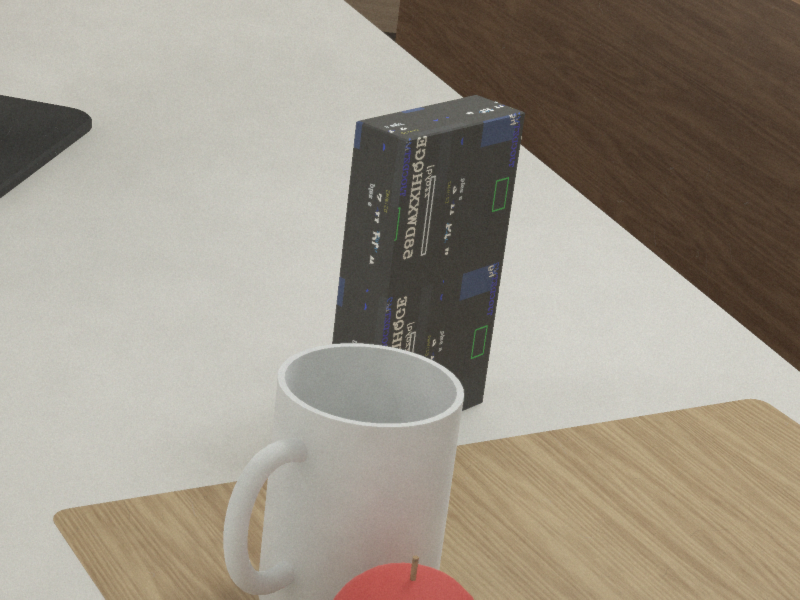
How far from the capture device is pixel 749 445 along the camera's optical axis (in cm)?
98.5

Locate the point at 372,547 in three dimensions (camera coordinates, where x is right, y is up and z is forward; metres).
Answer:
(-0.011, -0.103, 0.747)

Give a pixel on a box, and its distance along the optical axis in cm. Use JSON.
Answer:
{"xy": [429, 233], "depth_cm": 90.3}

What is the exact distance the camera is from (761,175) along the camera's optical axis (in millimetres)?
1536

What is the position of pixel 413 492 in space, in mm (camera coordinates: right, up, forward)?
(6, -80, 744)

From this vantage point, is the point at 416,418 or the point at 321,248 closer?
the point at 416,418

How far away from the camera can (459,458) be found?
93.2cm

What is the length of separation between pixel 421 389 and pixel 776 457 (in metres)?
0.27

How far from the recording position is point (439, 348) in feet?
3.10

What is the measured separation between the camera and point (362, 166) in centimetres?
88.7

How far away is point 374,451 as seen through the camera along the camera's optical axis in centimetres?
72.9

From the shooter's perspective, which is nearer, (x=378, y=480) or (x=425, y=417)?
(x=378, y=480)

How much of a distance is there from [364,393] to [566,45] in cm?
112.4

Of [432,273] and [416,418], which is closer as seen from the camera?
[416,418]

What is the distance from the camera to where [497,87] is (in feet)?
6.67

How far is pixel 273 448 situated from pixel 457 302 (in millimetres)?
238

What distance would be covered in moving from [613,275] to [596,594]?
40.6 centimetres

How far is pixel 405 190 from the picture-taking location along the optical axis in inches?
34.49
